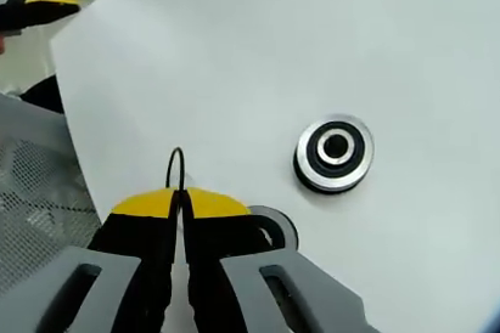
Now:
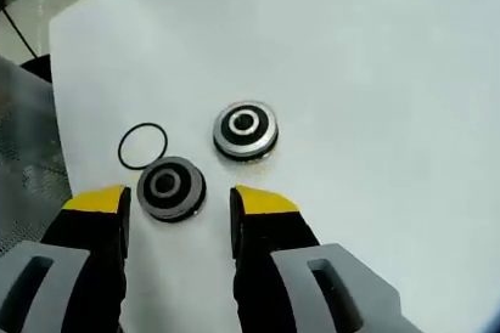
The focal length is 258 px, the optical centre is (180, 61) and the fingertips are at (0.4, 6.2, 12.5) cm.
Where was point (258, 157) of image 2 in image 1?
[352, 188]
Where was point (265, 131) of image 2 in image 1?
[363, 156]
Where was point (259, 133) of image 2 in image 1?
[356, 158]
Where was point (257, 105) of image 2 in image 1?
[344, 120]
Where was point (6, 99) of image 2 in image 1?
[11, 140]
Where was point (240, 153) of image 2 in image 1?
[334, 188]
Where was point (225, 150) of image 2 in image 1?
[314, 184]
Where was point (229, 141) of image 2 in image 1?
[319, 173]
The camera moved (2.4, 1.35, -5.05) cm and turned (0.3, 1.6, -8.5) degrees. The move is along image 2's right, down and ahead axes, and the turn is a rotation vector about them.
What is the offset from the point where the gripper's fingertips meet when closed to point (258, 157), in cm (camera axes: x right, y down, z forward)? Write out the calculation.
In image 1: (352, 188)
Lens distortion: too large to triangulate
Depth: about 14.7 cm
Right of the camera: about 4.8 cm
Down from the camera: about 5.9 cm
Offset = (right, down, depth) - fingertips = (4.8, 5.9, 14.7) - (0.4, 6.2, 12.5) = (4.4, -0.3, 2.2) cm
Between the fingers? no
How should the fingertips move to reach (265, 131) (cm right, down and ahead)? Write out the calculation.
In image 1: (363, 156)
Lens distortion: too large to triangulate
Depth: about 14.7 cm
Right of the camera: about 5.2 cm
Down from the camera: about 4.3 cm
Offset = (right, down, depth) - fingertips = (5.2, 4.3, 14.7) - (0.4, 6.2, 12.5) = (4.8, -1.9, 2.2) cm
Between the fingers? no
